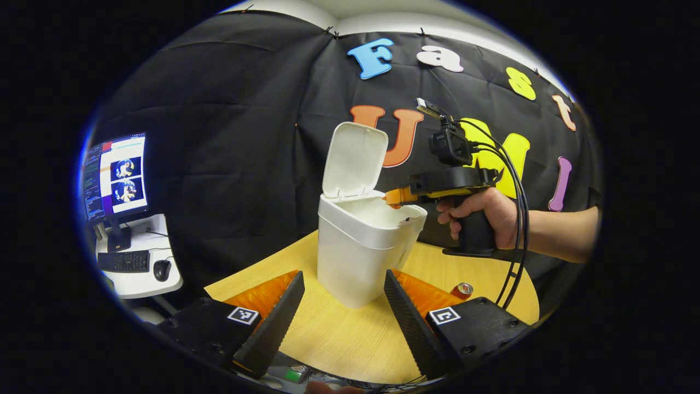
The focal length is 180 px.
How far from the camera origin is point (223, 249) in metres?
0.683

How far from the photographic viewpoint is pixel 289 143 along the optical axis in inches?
29.27

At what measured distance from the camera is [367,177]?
0.439 meters

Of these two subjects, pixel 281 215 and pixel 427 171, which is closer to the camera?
pixel 427 171

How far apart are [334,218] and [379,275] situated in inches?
6.03

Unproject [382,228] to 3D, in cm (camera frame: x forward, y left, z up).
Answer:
(25.8, -5.2, -4.6)

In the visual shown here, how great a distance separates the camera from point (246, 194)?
2.278 ft

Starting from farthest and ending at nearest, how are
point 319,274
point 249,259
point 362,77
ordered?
point 249,259, point 362,77, point 319,274

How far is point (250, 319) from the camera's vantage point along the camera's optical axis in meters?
0.057

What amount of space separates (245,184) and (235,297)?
28.55 inches

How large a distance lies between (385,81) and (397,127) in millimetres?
276

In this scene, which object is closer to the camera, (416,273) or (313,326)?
(313,326)

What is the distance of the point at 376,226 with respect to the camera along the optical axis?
0.260m

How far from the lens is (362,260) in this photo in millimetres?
287

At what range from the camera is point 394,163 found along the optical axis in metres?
0.662

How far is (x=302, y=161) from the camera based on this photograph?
0.787 meters

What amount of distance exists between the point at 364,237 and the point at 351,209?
0.161 metres

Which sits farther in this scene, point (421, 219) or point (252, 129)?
point (252, 129)

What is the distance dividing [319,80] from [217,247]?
3.447ft

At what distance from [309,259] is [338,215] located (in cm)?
30.0

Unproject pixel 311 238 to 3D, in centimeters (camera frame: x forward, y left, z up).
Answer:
(64.8, 14.1, -16.0)

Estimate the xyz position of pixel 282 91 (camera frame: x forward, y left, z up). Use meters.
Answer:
(0.605, 0.298, 0.566)

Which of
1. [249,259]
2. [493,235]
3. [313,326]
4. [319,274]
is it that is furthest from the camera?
[249,259]
